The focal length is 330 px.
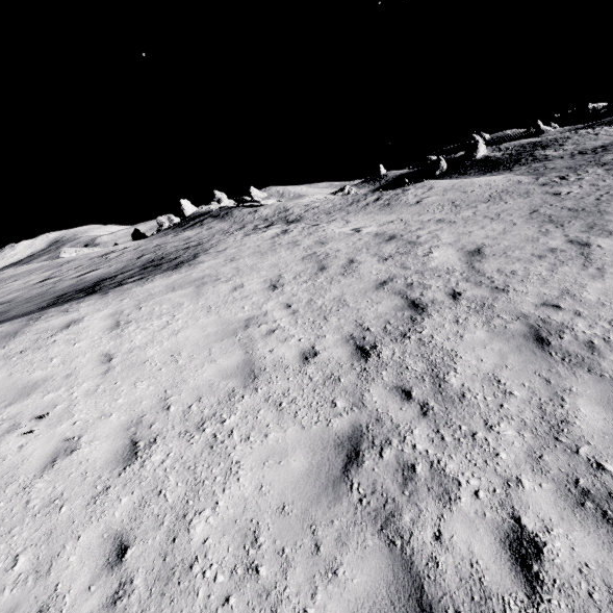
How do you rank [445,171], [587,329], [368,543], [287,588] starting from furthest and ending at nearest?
[445,171] → [587,329] → [368,543] → [287,588]

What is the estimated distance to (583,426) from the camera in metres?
4.21

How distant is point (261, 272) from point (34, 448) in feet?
24.4

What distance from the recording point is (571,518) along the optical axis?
3306mm

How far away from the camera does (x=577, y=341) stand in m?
5.69

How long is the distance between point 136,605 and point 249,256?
1154 centimetres

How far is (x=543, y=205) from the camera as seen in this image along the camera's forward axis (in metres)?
14.9

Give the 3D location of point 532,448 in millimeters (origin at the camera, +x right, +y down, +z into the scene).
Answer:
(2797, 1751, 4064)

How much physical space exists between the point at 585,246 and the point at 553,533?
363 inches

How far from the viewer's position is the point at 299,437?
15.3 ft

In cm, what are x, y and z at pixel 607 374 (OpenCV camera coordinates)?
(451, 101, 492)

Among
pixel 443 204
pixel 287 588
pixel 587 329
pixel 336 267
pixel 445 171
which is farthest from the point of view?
pixel 445 171

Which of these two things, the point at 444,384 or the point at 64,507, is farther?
the point at 444,384

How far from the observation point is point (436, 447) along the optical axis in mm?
4260

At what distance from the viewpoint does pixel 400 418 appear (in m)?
4.75

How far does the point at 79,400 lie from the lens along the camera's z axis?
5.89 m

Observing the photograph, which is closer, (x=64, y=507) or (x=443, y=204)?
(x=64, y=507)

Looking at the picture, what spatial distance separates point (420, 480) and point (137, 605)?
3.15m

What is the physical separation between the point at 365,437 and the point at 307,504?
3.86 feet

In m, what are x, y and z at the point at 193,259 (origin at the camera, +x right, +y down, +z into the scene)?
(-4.82, -2.00, 14.28)

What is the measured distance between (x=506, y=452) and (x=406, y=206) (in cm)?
2089

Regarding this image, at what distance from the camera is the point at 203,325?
310 inches

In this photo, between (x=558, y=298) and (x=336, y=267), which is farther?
(x=336, y=267)
